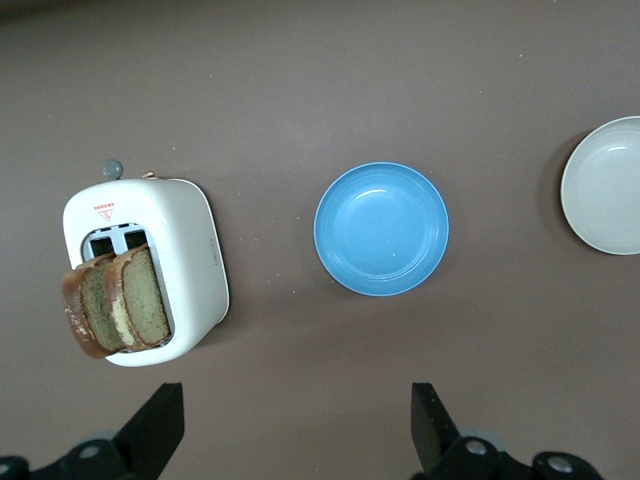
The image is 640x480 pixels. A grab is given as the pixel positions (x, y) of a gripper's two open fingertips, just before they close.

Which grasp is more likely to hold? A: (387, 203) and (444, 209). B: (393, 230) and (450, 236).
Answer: B

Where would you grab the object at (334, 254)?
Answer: [[388, 219], [426, 172]]

